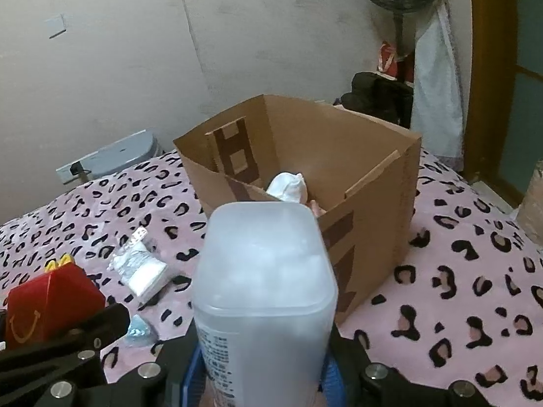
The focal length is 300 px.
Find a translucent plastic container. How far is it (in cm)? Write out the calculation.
Position in the image: (264, 311)
Edges: (194, 317), (334, 317)
Apparent span = 334 - 194 = 140 px
Actual span ≈ 3.8 cm
Depth = focal length * actual span / apparent span = 300 * 3.8 / 140 = 8.1 cm
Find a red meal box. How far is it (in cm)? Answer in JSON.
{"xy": [54, 301], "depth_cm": 11.8}
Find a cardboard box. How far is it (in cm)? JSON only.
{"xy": [371, 183], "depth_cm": 20.3}
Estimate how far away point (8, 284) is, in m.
0.451
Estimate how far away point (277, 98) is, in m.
0.357
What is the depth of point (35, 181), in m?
1.203
